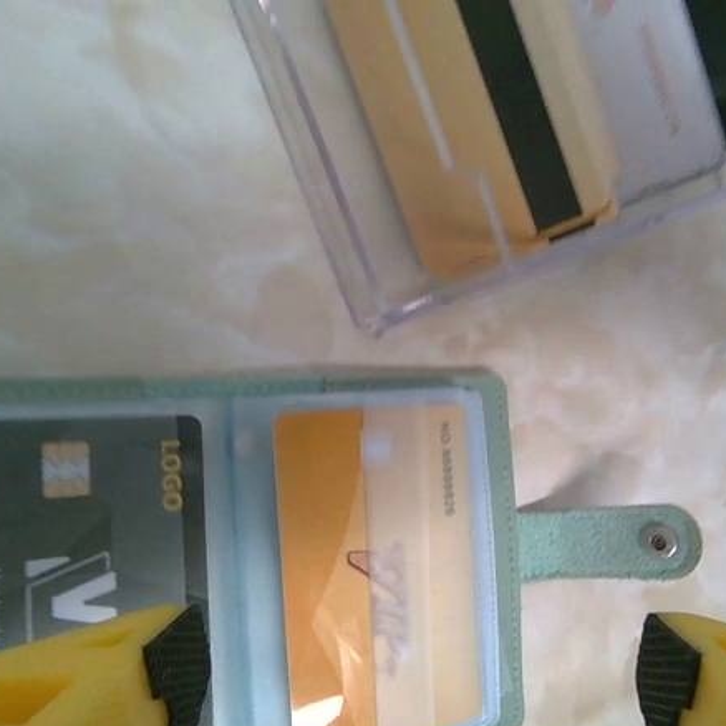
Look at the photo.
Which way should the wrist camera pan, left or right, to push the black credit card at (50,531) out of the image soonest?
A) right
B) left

A) right

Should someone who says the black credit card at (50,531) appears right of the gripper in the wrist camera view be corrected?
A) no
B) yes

B) yes

